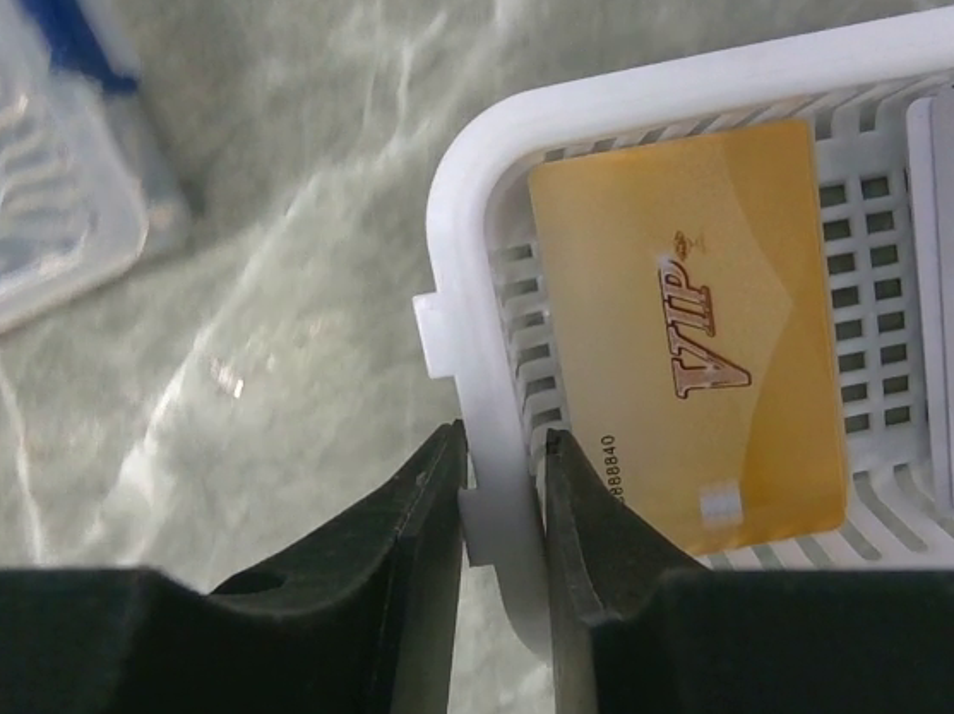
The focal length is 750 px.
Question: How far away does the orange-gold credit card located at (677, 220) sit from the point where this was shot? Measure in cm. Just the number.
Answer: 13.3

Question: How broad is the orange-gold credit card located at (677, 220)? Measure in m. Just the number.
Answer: 0.051

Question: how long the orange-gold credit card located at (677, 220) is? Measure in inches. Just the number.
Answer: 3.1

